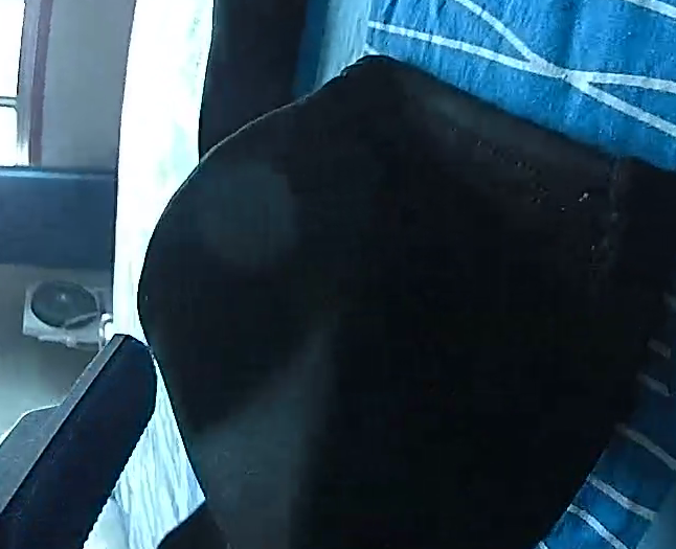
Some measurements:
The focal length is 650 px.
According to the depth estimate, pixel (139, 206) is 0.98 meters from the camera.
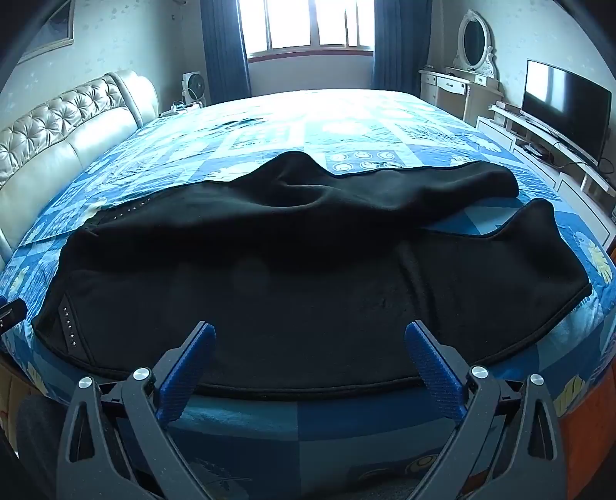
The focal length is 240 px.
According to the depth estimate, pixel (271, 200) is 0.29 meters from the camera.
